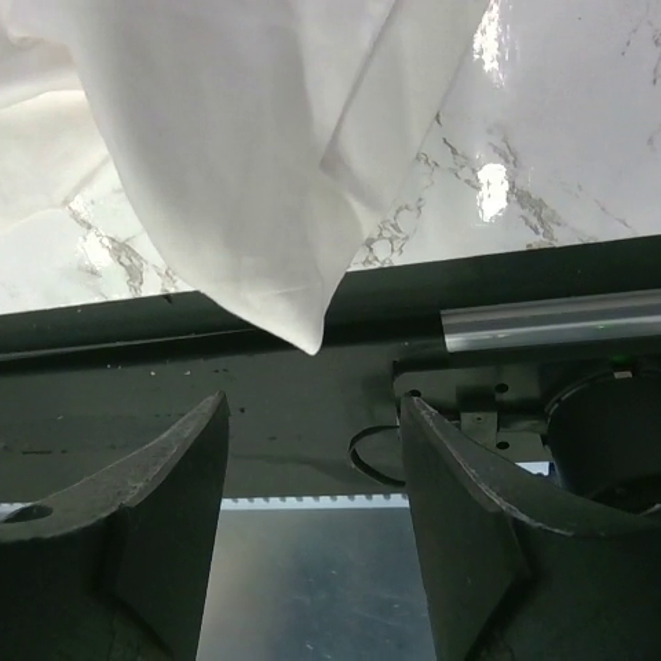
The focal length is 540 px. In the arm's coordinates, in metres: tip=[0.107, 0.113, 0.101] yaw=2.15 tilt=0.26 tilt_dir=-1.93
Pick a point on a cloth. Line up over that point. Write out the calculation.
Cloth: pixel (176, 81)
Where the gripper would land: (346, 252)
Gap right in the image: about -0.040 m
Gap up in the image: about 0.075 m
Image right, in the arm's axes = (cos(yaw), sin(yaw)) = (cos(2.15), sin(2.15)) = (-0.547, 0.837)
Image up, in the arm's axes = (-sin(yaw), cos(yaw)) = (-0.837, -0.547)
Move = gap right * image right + gap up * image up = -0.040 * (-0.547, 0.837) + 0.075 * (-0.837, -0.547) = (-0.041, -0.075) m
New position = tip + move = (0.107, 0.113) + (-0.041, -0.075) = (0.066, 0.038) m
Distance to move = sqrt((-0.041)^2 + (-0.075)^2) = 0.085 m
Lined up before the move (within 0.02 m)? 0.085 >= 0.02, so no
